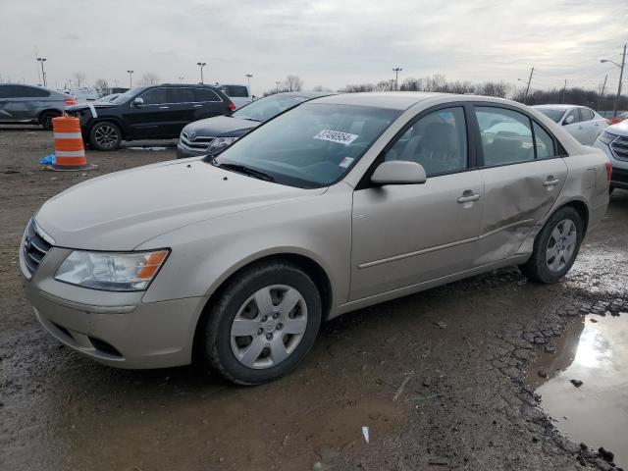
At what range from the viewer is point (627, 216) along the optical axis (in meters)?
7.63

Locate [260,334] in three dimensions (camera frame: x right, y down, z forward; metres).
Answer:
(-0.30, 0.56, 2.91)

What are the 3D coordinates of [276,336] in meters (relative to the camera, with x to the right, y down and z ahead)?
(-0.22, 0.58, 2.97)

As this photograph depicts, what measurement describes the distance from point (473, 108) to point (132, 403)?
3.11 m

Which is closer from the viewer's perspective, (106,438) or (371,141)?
(106,438)

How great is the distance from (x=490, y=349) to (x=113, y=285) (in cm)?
247

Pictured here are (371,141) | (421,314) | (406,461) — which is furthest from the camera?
(421,314)

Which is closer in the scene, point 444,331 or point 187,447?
point 187,447

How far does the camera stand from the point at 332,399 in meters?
2.91

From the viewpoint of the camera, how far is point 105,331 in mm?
2510

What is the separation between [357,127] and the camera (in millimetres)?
3613

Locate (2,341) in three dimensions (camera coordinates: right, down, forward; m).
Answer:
(-2.01, 0.69, 3.35)

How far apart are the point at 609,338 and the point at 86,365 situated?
12.0ft

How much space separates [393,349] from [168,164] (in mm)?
2202

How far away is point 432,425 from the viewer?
2.72 m

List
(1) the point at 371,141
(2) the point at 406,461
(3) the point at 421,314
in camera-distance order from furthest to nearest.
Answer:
(3) the point at 421,314
(1) the point at 371,141
(2) the point at 406,461

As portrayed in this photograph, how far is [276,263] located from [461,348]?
1521 millimetres

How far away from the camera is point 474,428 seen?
8.89 ft

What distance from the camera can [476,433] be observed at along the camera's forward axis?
268cm

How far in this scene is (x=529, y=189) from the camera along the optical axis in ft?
13.5

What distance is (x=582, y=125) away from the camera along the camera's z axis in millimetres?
12945

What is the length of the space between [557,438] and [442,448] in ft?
2.11

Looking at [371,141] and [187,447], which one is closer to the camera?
[187,447]
